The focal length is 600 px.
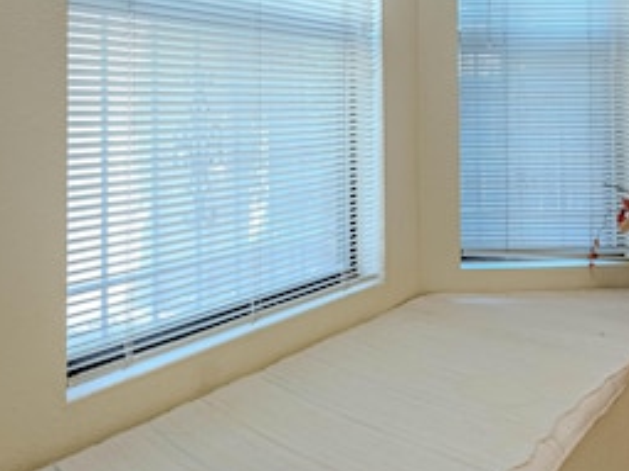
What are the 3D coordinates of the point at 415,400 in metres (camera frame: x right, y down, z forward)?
(0.19, 0.32, 1.35)

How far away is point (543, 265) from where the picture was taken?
2.21 meters

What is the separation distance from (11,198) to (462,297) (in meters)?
1.54

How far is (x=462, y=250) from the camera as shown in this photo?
216 cm

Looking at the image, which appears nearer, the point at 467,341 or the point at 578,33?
the point at 467,341

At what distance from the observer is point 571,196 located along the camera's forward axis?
7.14ft

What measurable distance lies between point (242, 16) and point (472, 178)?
1.08 m

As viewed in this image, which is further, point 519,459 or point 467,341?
point 467,341

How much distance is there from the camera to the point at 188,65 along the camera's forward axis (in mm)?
1199

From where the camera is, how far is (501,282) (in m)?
2.18

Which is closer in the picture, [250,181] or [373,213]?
[250,181]

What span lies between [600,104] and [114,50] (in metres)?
1.69

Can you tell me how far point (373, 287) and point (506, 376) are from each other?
1.55ft

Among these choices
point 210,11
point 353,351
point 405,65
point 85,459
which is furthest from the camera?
point 405,65

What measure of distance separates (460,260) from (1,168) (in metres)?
1.59

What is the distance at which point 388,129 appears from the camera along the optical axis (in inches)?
73.2

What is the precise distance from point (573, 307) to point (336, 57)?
1059mm

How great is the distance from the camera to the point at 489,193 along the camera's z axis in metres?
2.14

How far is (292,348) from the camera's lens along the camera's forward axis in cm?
154

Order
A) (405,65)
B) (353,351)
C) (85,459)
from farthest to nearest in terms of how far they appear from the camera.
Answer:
(405,65), (353,351), (85,459)

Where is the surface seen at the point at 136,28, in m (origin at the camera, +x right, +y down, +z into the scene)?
(-0.35, -0.40, 1.08)

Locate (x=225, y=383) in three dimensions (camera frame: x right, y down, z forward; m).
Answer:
(-0.21, 0.31, 1.35)

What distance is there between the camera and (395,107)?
1.89 meters
